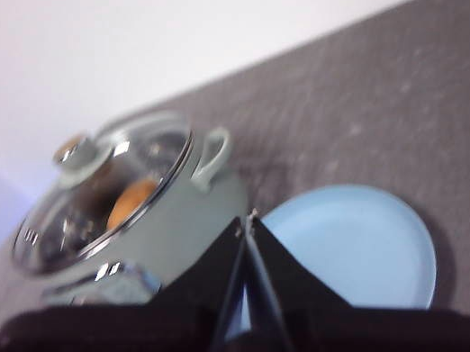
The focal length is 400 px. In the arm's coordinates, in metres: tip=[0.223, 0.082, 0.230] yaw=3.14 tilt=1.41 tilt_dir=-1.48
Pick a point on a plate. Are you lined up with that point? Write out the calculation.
Plate: at (356, 249)
Going straight down, the gripper lands: below the picture
Offset right in the picture ≈ 0.006 m
Offset up in the picture ≈ 0.168 m
Picture right, in the arm's axes = (cos(yaw), sin(yaw)) = (cos(3.14), sin(3.14)) = (-1.000, 0.002)
Picture up, in the arm's axes = (-sin(yaw), cos(yaw)) = (-0.002, -1.000)
Move = offset right · picture right + offset up · picture up = 0.006 · (-1.000, 0.002) + 0.168 · (-0.002, -1.000) = (-0.006, -0.168) m
Goal = tip + move = (0.223, 0.082) + (-0.006, -0.168) = (0.217, -0.086) m
Distance to move = √((-0.006)² + (-0.168)²) = 0.168 m
Lined up (within 0.02 m)? 0.168 ≥ 0.02, so no
